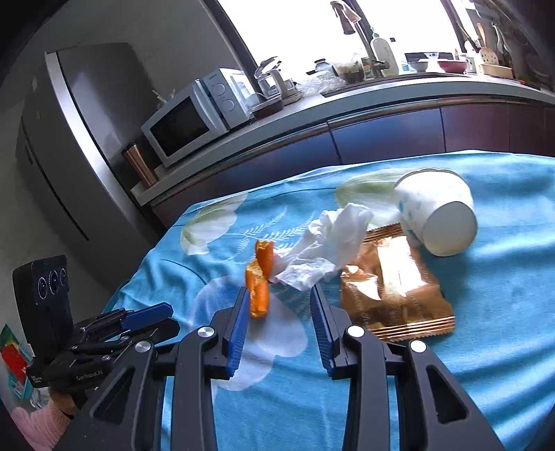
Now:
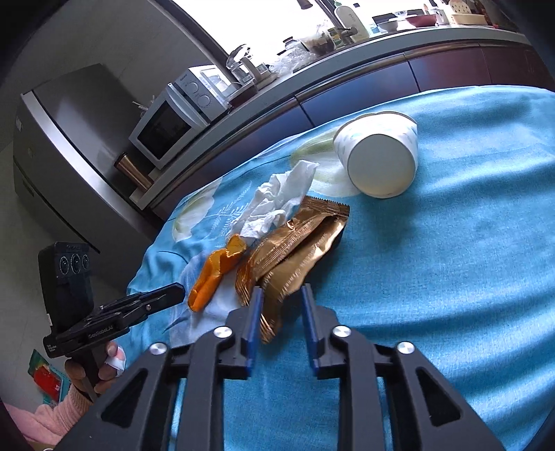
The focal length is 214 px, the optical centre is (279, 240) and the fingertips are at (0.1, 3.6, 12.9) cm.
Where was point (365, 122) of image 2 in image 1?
[433, 179]
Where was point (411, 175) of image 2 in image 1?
[470, 241]
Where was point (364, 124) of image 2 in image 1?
[431, 181]
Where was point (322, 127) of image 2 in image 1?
[369, 165]
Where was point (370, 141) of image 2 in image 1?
[452, 206]
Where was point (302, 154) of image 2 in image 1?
[350, 190]
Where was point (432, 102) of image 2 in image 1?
[476, 164]
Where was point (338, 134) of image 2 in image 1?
[400, 183]
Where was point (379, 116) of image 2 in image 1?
[442, 174]
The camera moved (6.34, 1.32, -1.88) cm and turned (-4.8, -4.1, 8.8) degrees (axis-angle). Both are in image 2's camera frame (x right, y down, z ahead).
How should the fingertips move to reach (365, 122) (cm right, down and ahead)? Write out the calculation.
In image 1: (433, 179)
Lens distortion: too large to triangulate
Depth by eye ≈ 14.8 cm
Right of the camera ≈ 7.2 cm
Down from the camera ≈ -9.8 cm
Offset = (right, down, depth) - fingertips = (7.2, -9.8, 14.8) - (0.1, 3.6, 12.9) = (7.1, -13.4, 1.9) cm
Between the fingers? no
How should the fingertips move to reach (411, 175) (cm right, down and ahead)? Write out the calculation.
In image 1: (470, 241)
Lens distortion: too large to triangulate
Depth by eye ≈ 12.4 cm
Right of the camera ≈ 9.3 cm
Down from the camera ≈ -4.6 cm
Offset = (right, down, depth) - fingertips = (9.3, -4.6, 12.4) - (0.1, 3.6, 12.9) = (9.2, -8.2, -0.5) cm
Between the fingers? no
